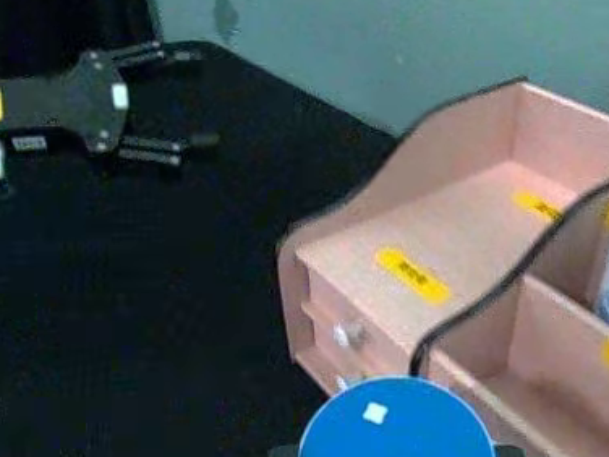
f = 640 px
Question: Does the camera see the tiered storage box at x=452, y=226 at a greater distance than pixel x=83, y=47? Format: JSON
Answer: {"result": false}

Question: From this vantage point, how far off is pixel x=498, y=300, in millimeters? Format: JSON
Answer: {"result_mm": 285}

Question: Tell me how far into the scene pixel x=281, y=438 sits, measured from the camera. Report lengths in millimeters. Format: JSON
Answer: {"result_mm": 351}

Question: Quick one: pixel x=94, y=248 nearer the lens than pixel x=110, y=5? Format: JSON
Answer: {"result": true}

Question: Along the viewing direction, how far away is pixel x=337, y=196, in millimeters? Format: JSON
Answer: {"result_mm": 557}

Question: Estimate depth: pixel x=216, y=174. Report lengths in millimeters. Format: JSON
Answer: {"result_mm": 602}

